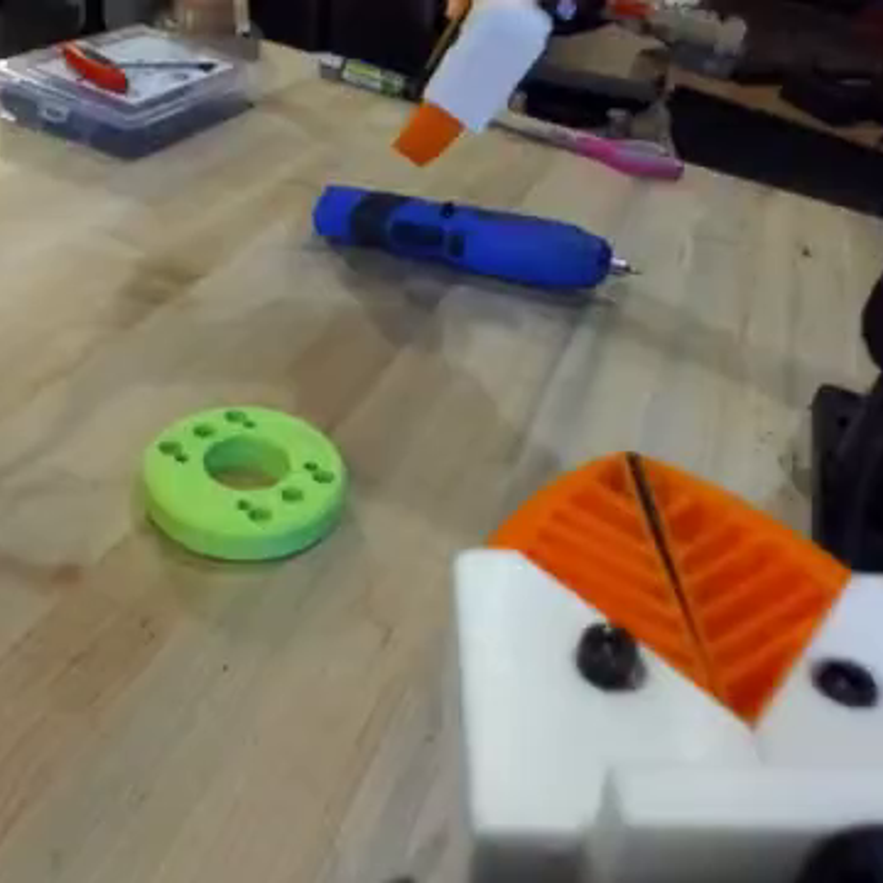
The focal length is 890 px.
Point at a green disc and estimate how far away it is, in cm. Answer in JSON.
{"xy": [241, 467], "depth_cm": 42.1}
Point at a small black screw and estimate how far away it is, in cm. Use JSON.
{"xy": [607, 648], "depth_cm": 10.8}
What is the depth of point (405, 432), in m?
0.47
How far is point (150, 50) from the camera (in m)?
0.77
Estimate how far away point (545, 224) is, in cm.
61.5
